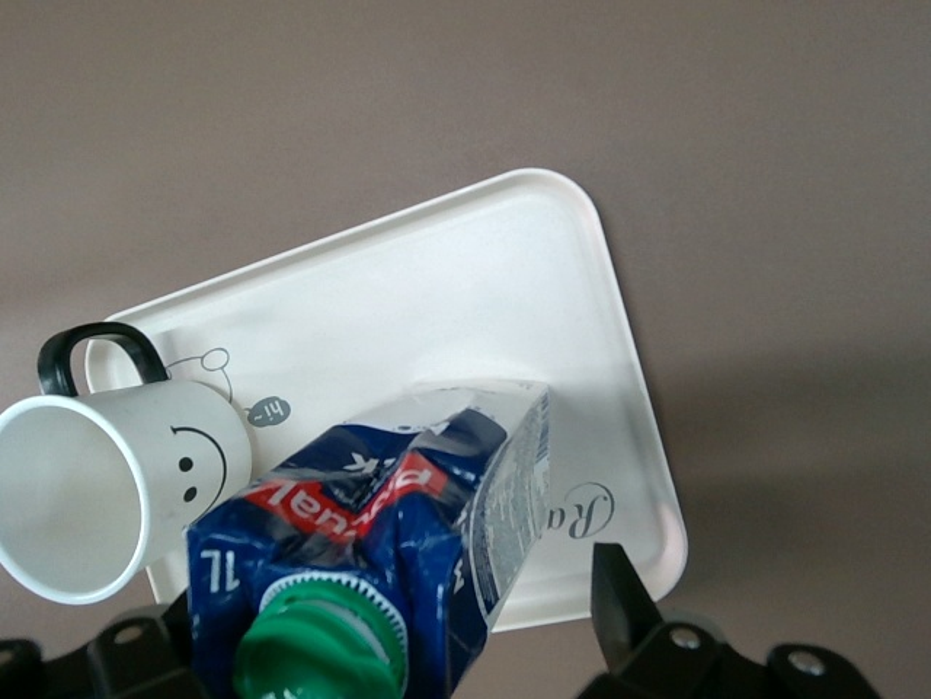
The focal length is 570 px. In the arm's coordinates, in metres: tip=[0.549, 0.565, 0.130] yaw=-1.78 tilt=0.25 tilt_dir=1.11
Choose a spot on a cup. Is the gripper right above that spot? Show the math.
Cup: at (108, 472)
Where the gripper would land: (508, 452)
Error right in the picture ≈ -0.213 m
Error up in the picture ≈ -0.009 m
Picture right, in the arm's axes = (cos(yaw), sin(yaw)) = (cos(-1.78), sin(-1.78)) = (-0.208, -0.978)
Picture up, in the arm's axes = (-sin(yaw), cos(yaw)) = (0.978, -0.208)
Move = error right × picture right + error up × picture up = -0.213 × (-0.208, -0.978) + (-0.009) × (0.978, -0.208) = (0.036, 0.210) m
New position = tip + move = (0.549, 0.565) + (0.036, 0.210) = (0.585, 0.775) m
Length of the move = √(0.036² + 0.210²) = 0.213 m
Lined up (within 0.02 m)? 0.213 ≥ 0.02, so no
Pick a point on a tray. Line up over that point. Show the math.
Tray: at (483, 283)
Where the gripper would land: (508, 452)
Error right in the picture ≈ -0.010 m
Error up in the picture ≈ 0.088 m
Picture right, in the arm's axes = (cos(yaw), sin(yaw)) = (cos(-1.78), sin(-1.78)) = (-0.208, -0.978)
Picture up, in the arm's axes = (-sin(yaw), cos(yaw)) = (0.978, -0.208)
Move = error right × picture right + error up × picture up = -0.010 × (-0.208, -0.978) + 0.088 × (0.978, -0.208) = (0.088, -0.009) m
New position = tip + move = (0.549, 0.565) + (0.088, -0.009) = (0.637, 0.556) m
Length of the move = √(0.088² + (-0.009)²) = 0.088 m
Lined up already (within 0.02 m)? 0.088 ≥ 0.02, so no
